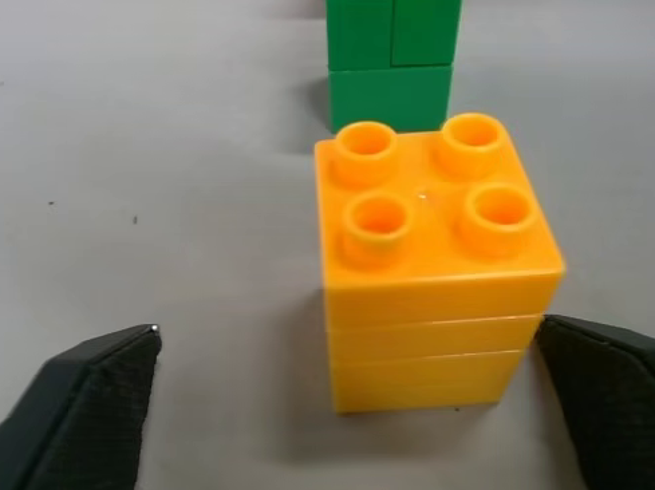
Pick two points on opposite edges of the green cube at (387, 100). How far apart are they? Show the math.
True size ≈ 2.9 cm
Opposite edges: (331, 103), (447, 97)
Apparent size = √((447 - 331)² + (103 - 97)²) = 116 px
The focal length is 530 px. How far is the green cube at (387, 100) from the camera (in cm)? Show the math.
Depth = focal length · true size / apparent size = 530 · 2.9 / 116 = 13.2 cm
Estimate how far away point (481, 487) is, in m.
0.085
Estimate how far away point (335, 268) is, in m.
0.070
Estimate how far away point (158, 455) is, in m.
0.092
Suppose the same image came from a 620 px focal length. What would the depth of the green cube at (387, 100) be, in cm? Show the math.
Depth = focal length · true size / apparent size = 620 · 2.9 / 116 = 15.5 cm
